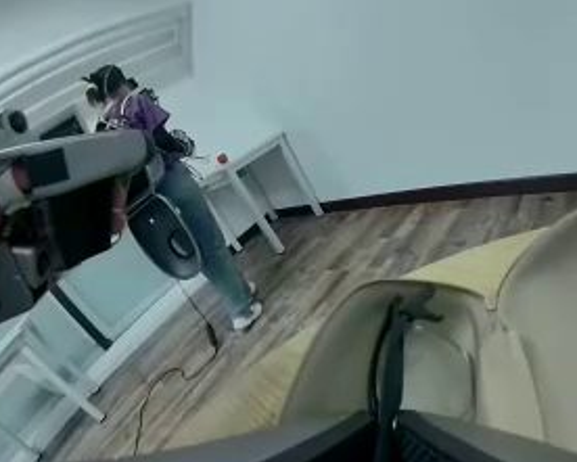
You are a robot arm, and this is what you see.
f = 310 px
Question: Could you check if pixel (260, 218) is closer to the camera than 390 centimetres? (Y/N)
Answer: Y.

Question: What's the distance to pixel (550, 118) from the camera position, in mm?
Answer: 1024 millimetres.

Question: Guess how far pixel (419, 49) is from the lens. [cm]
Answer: 130.6 centimetres.

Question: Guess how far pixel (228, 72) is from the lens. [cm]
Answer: 238.4 centimetres.

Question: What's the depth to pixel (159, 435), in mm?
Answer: 1356 millimetres.

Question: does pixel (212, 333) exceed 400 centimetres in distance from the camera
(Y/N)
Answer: N.

